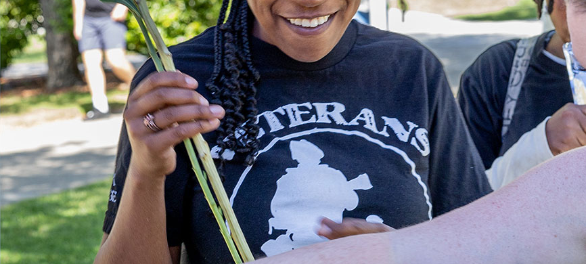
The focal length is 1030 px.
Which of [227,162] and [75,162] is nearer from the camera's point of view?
[227,162]

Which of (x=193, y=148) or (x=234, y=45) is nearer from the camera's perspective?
(x=193, y=148)

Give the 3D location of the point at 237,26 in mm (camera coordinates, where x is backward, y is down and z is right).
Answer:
(-1883, -192, -101)

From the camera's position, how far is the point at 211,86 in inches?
71.0

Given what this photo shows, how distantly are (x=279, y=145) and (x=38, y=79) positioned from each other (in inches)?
461

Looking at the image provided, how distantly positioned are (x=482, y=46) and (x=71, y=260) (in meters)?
8.41

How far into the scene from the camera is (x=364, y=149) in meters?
1.80

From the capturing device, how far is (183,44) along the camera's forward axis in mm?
1910

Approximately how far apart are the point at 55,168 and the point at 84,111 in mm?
2320

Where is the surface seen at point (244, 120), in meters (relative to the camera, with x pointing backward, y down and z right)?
(-1.78, -0.02, -0.08)

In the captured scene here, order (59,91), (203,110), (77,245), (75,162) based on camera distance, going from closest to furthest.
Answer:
(203,110), (77,245), (75,162), (59,91)

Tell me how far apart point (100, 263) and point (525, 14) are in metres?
16.3

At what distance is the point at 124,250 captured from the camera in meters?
1.71

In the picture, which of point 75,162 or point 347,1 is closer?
point 347,1

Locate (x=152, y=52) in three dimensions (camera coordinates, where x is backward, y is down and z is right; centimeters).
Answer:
(-156, -12, -21)

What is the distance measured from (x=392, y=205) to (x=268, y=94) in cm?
29

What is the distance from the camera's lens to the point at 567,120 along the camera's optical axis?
213 centimetres

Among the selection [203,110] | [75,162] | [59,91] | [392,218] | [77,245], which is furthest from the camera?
[59,91]

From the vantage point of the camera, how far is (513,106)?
2.37 meters

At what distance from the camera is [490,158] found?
2447 mm

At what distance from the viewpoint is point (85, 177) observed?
768cm

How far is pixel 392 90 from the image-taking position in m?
1.89

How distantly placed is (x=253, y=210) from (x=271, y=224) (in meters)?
0.04
